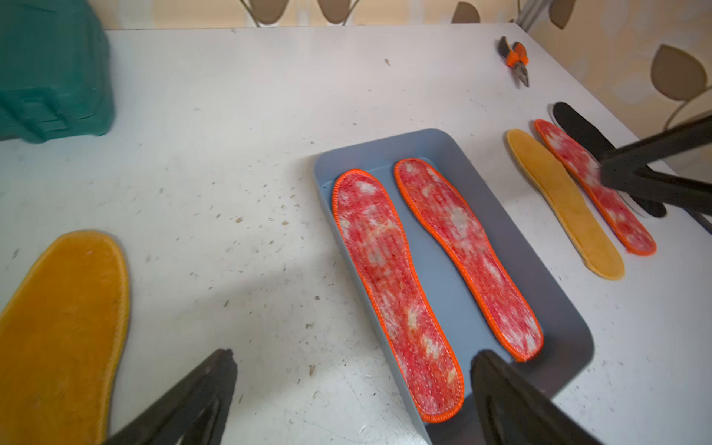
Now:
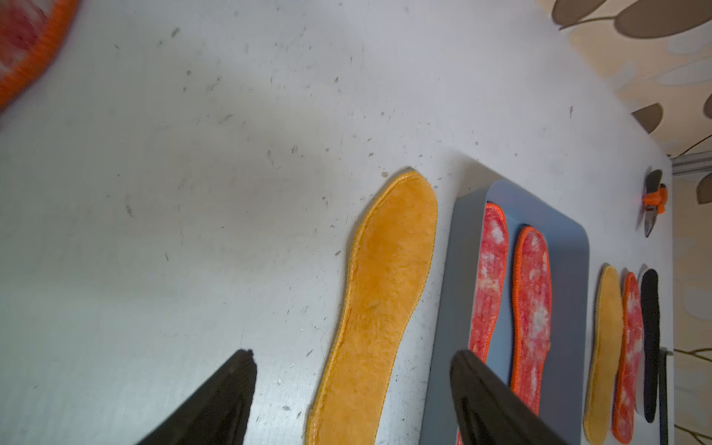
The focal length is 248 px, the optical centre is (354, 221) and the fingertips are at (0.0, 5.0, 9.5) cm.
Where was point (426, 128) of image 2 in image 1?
[259, 164]
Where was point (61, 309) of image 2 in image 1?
out of view
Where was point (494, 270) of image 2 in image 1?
[381, 215]
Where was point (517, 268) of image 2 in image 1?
[406, 197]
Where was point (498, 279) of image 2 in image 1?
[389, 218]
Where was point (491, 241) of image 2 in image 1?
[365, 197]
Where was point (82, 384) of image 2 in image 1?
out of view
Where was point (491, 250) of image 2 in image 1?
[369, 203]
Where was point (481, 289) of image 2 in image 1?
[379, 237]
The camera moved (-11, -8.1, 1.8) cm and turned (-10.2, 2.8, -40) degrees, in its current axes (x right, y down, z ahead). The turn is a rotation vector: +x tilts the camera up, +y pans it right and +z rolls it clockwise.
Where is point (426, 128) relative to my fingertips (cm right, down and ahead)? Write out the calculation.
Match in image 1: (259, 164)
Lens distortion: small
Without the rotation = (259, 164) rotated by (10.2, -2.8, 40) degrees = (318, 59)
Parallax in x = 318 - 426 = -108 px
Pixels from centre = 318 - 354 = -36 px
Depth = (focal length * move right - pixels from centre * move ahead) / parallax = (248 * (-11) - (-36) * 1.8) / (-108) = (-2728 - (-64.8)) / (-108) = -2663.2 / (-108) = 24.7 cm
Right of the camera: about 7.2 cm
Down from the camera: about -8.6 cm
From the fingertips = (right, down, depth) - fingertips = (7.2, -8.6, 24.7) - (0.0, 5.0, 9.5) = (7.2, -13.6, 15.2) cm
Would closing now pinch that exact spot? no
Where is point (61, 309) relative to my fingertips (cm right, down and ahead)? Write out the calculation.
Match in image 1: out of view, so can't triangulate
Estimated depth: about 12.6 cm
Right of the camera: about -15.0 cm
Down from the camera: about 4.2 cm
From the fingertips = (right, down, depth) - fingertips = (-15.0, 4.2, 12.6) - (0.0, 5.0, 9.5) = (-15.0, -0.8, 3.1) cm
Would closing now pinch that exact spot? no
